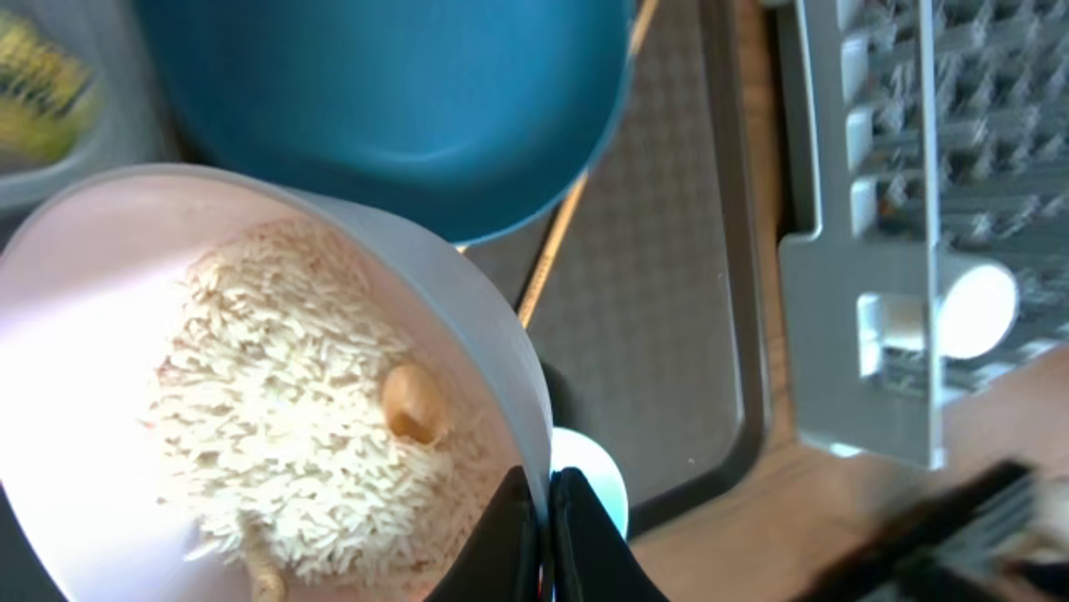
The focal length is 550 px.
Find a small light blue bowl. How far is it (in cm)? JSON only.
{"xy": [428, 109], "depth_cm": 27.0}
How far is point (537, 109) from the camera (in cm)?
28.3
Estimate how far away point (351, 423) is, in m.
0.115
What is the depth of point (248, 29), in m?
0.233
